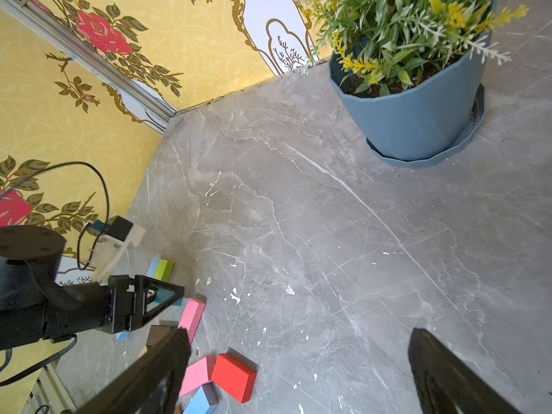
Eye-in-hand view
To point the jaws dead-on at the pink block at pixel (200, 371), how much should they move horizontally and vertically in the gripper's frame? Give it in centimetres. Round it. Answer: left 13, then down 25
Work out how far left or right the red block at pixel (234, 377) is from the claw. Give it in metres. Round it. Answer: left 0.08
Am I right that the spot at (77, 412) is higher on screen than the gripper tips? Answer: no
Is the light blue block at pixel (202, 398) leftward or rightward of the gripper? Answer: left
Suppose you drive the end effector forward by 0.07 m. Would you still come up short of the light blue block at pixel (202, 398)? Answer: yes
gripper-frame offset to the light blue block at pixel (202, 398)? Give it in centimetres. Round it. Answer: left 12, then down 26, then forward 11
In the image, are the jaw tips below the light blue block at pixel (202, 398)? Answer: no
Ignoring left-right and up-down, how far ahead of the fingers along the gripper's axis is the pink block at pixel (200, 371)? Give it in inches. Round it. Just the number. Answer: 5
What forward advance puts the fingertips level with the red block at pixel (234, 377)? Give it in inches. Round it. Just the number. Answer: 4
